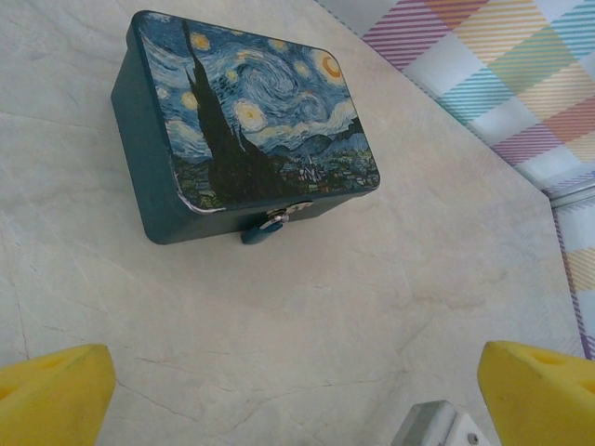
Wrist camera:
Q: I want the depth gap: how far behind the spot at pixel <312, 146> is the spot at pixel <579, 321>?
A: The spot at pixel <579, 321> is 45.3cm farther back.
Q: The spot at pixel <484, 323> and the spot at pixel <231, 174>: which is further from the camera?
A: The spot at pixel <484, 323>, by depth.
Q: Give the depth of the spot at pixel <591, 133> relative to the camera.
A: The depth is 64.7cm.
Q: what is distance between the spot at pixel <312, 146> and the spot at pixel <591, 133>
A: Estimated: 65.8cm.
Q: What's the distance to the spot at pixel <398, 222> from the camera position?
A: Somewhere near 42.4cm.
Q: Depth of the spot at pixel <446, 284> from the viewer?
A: Close to 44.3cm.
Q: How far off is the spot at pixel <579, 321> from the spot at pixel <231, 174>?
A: I'd say 81.6cm.
